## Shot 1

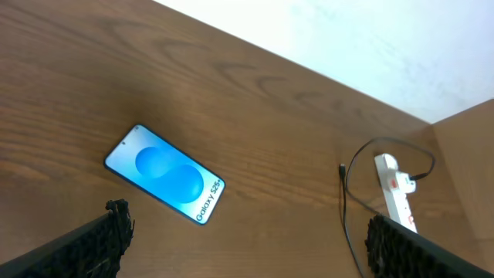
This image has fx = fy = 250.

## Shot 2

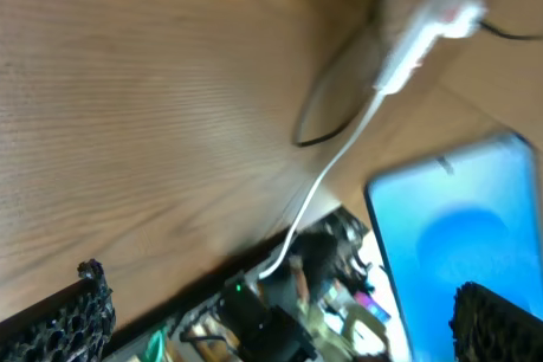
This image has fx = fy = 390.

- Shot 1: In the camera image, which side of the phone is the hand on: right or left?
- Right.
